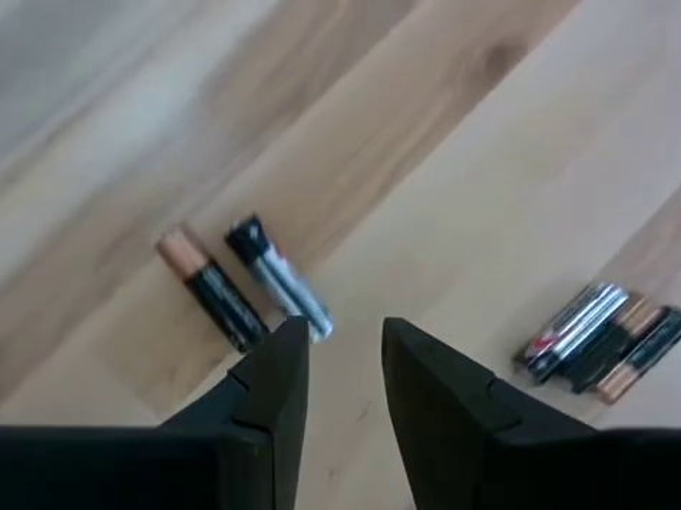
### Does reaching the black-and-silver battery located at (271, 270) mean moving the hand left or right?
Left.

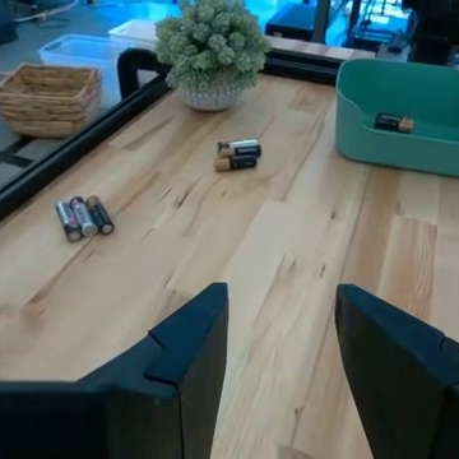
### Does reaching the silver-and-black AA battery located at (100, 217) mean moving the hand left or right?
Left.

